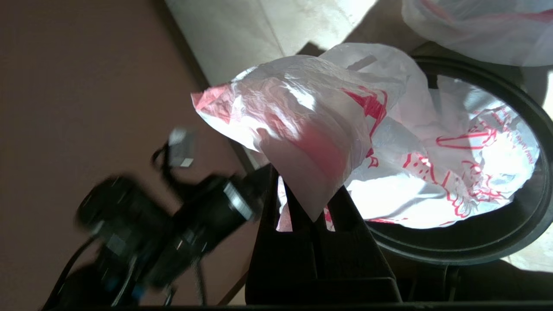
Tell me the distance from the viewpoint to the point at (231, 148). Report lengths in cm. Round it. About 91 centimetres.
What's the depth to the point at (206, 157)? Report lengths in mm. About 841 millimetres.
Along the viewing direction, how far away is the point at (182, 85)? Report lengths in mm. About 821 millimetres from the camera.
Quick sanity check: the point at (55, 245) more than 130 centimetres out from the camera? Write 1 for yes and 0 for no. 0
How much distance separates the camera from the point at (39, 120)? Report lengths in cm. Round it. About 57 centimetres from the camera.
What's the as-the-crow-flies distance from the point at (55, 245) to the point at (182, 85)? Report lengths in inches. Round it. They're about 20 inches apart.
